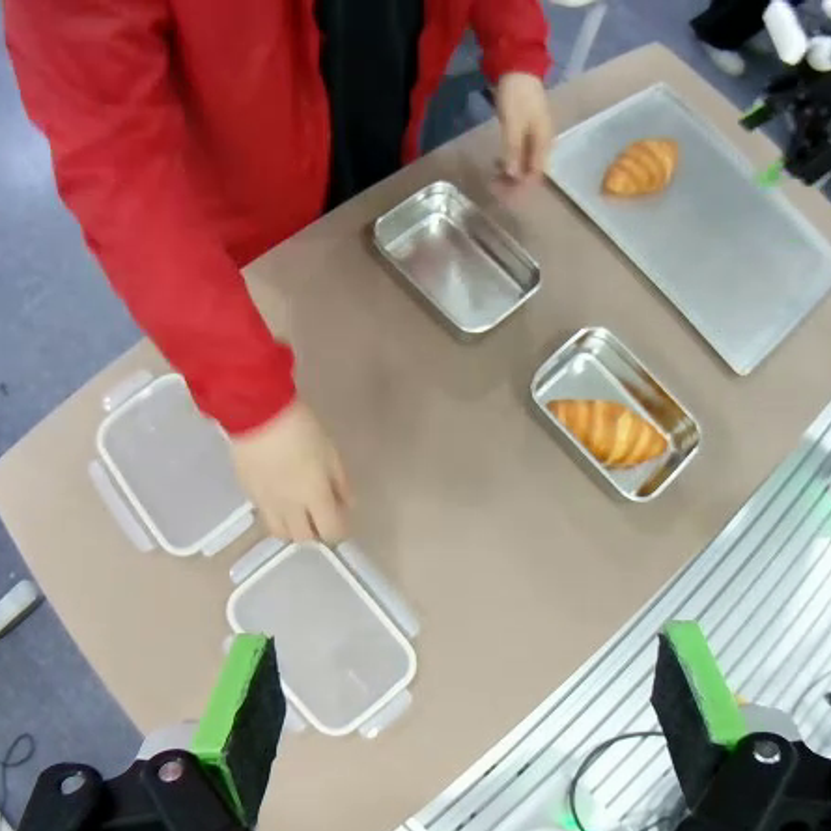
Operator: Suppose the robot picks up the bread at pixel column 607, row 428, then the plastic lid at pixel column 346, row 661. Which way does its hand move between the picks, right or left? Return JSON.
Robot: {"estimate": "left"}
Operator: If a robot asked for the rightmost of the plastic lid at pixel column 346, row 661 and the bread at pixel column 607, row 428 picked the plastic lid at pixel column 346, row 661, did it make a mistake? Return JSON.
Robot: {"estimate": "yes"}
